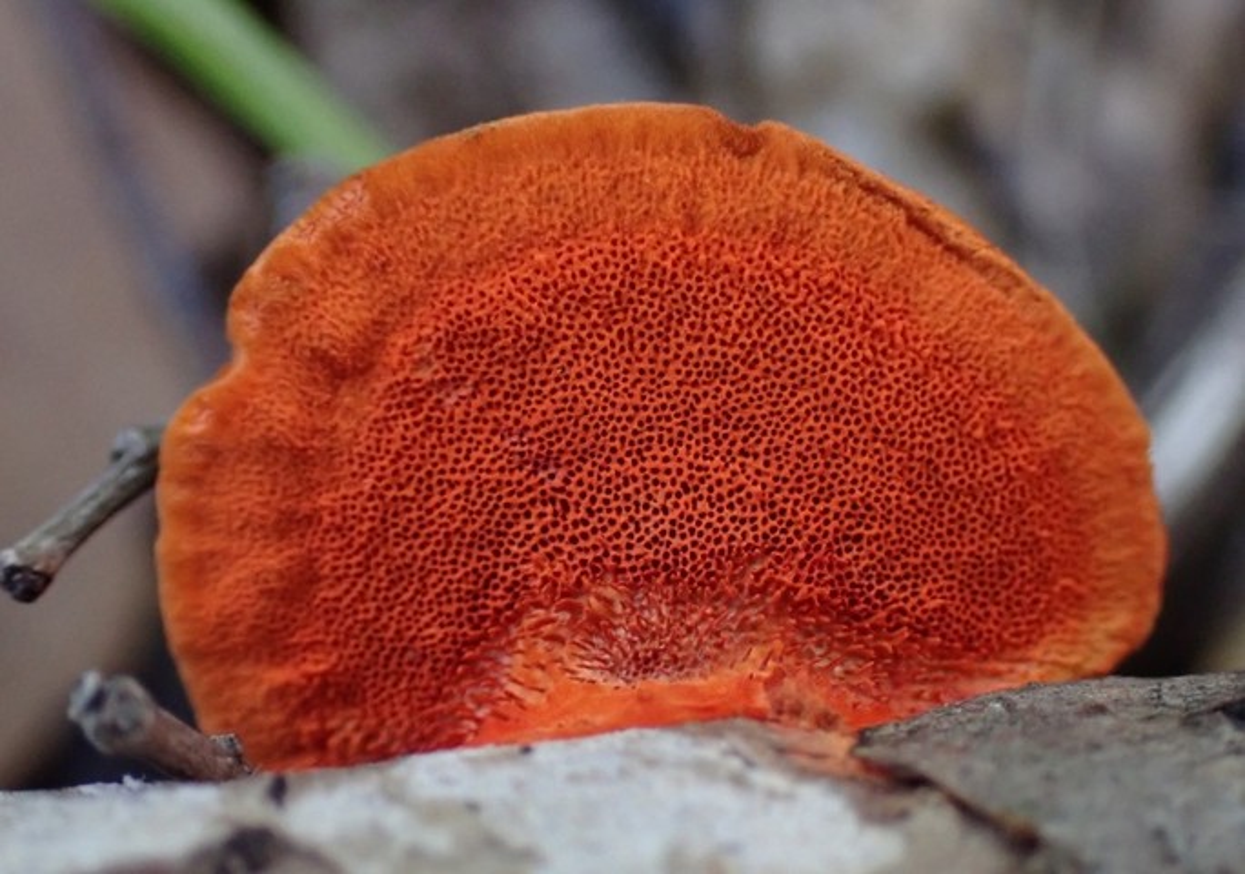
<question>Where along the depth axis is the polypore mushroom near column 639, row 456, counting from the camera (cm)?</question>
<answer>7.0 centimetres, roughly.</answer>
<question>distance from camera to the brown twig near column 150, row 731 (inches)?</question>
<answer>Close to 2.3 inches.</answer>
